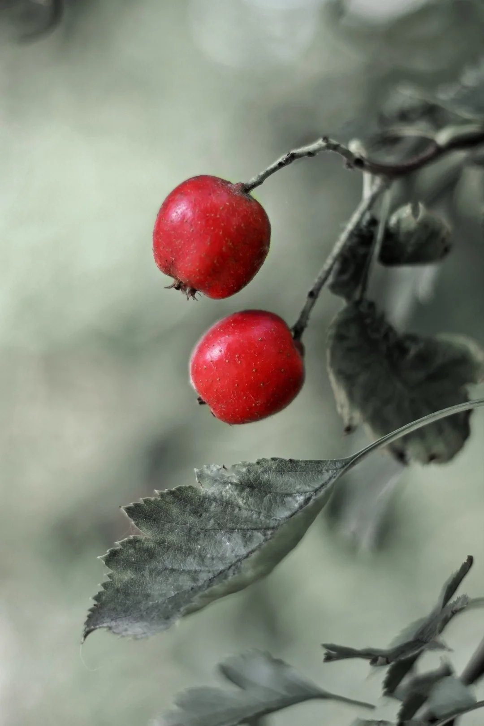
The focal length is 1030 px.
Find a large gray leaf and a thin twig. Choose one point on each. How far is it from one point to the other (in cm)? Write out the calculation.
Large gray leaf: pixel (209, 539), depth ≈ 12.2 cm
Thin twig: pixel (334, 257), depth ≈ 13.9 cm
Gap in the image plane ≈ 3.9 cm
Depth gap = 13.9 - 12.2 = 1.7 cm
Distance = √(gap in the image plane² + depth gap²) = √(3.9² + 1.7²) = 4.3 cm
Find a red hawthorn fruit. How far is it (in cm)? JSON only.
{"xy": [209, 236], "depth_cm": 12.2}
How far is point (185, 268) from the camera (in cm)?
12.4
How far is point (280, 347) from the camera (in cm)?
13.2
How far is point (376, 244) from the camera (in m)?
0.155
